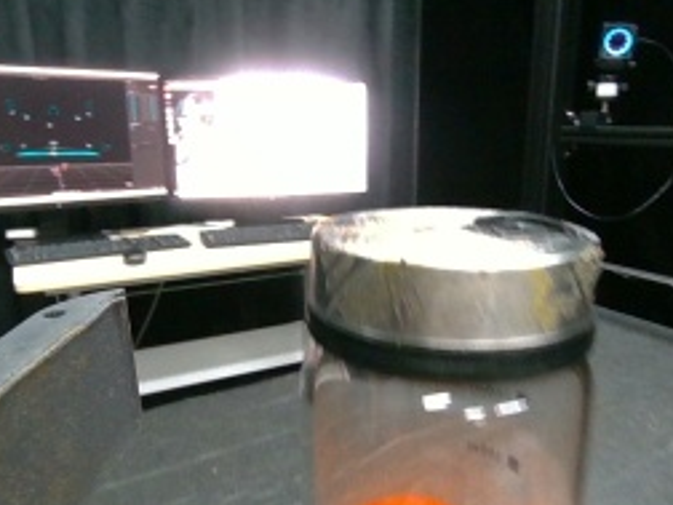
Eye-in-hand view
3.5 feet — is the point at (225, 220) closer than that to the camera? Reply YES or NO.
NO
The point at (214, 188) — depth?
About 5.9 feet.
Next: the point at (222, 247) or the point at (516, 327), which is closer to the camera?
The point at (516, 327).
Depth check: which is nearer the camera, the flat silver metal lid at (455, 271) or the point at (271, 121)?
The flat silver metal lid at (455, 271) is nearer the lens.
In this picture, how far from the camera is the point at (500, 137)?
Maybe 4.8 feet.
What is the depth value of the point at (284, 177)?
The point at (284, 177) sits about 6.1 feet away.
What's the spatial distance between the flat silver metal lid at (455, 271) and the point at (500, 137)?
Estimated: 4.9 feet.
